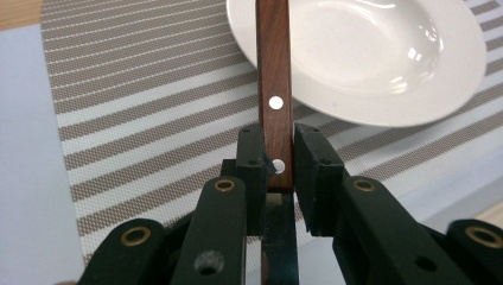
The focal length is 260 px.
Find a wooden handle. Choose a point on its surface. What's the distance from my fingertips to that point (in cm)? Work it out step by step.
Where the fingertips would meet: at (274, 147), depth ≈ 11.2 cm
Wooden handle: at (273, 24), depth ≈ 11.1 cm
Forward = object depth - fingertip depth = 11.1 - 11.2 = -0.1 cm
Right of the fingertips ≈ 0.0 cm
Down from the fingertips ≈ -5.3 cm
Total distance = √(forward² + right² + down²) = √((-0.1)² + 0.0² + (-5.3)²) = 5.3 cm
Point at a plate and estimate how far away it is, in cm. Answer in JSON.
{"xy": [388, 55], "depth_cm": 23.1}
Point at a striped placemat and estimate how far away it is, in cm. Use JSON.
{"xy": [152, 73], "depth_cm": 21.0}
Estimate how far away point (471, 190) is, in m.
0.19
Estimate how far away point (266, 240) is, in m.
0.09
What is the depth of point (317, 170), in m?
0.07
